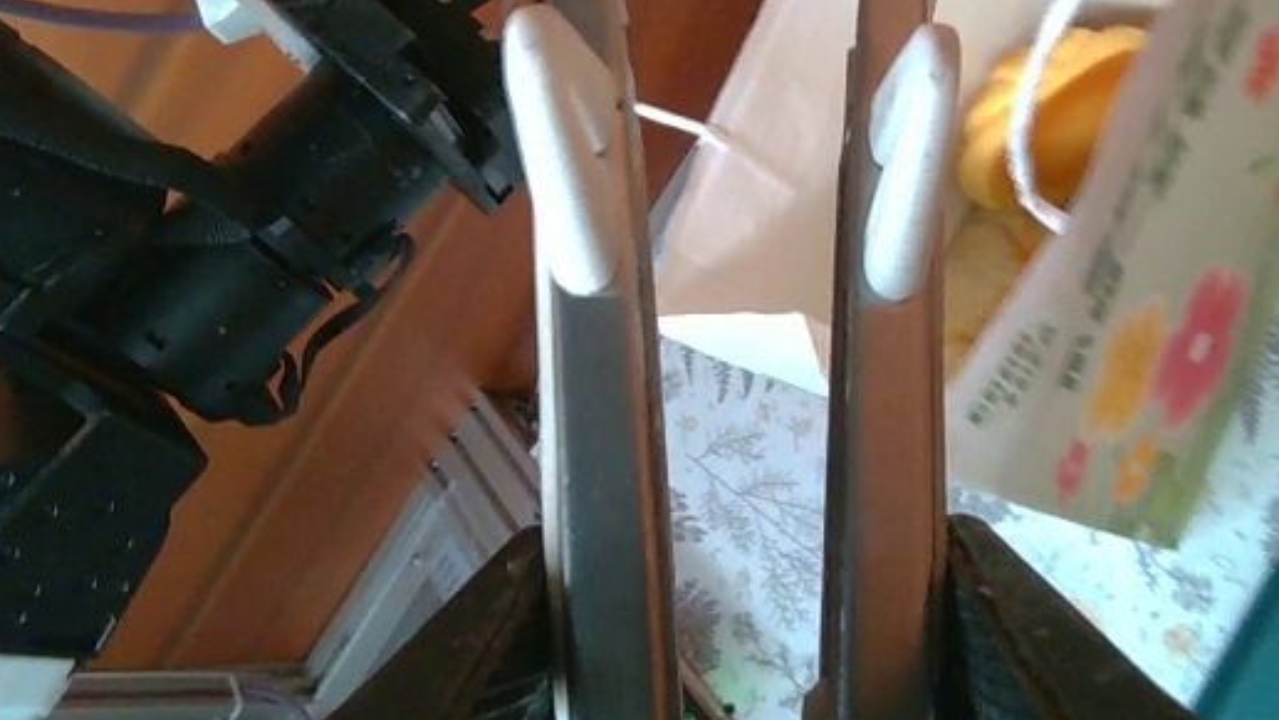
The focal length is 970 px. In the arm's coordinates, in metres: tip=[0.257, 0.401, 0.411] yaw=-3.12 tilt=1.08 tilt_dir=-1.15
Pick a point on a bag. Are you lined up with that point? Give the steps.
Bag: pixel (1171, 238)
Spot straight below the gripper: (748, 566)
Error right in the picture ≈ 0.006 m
Error up in the picture ≈ 0.130 m
Picture right, in the arm's axes = (cos(yaw), sin(yaw)) = (cos(-3.12), sin(-3.12)) = (-1.000, -0.022)
Picture up, in the arm's axes = (-sin(yaw), cos(yaw)) = (0.022, -1.000)
Move = error right · picture right + error up · picture up = 0.006 · (-1.000, -0.022) + 0.130 · (0.022, -1.000) = (-0.003, -0.130) m
Target = tip + move = (0.257, 0.401) + (-0.003, -0.130) = (0.254, 0.271) m
Length of the move = √((-0.003)² + (-0.130)²) = 0.130 m
Lined up (within 0.02 m)? 0.130 ≥ 0.02, so no
